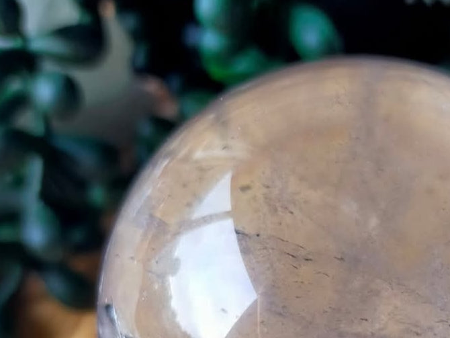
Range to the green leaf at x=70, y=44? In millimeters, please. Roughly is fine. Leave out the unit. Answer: 209
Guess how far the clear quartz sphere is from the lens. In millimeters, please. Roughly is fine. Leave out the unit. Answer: 162
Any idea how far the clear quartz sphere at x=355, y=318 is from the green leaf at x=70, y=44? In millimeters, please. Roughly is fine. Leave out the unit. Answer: 80
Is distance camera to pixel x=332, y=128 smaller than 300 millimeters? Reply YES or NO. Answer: YES
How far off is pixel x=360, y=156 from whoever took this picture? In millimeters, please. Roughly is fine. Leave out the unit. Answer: 170
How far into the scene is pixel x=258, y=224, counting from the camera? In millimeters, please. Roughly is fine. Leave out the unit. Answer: 165
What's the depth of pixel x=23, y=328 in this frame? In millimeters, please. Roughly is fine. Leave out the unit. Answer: 234
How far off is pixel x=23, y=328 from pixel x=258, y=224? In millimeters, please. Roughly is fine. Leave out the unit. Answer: 85
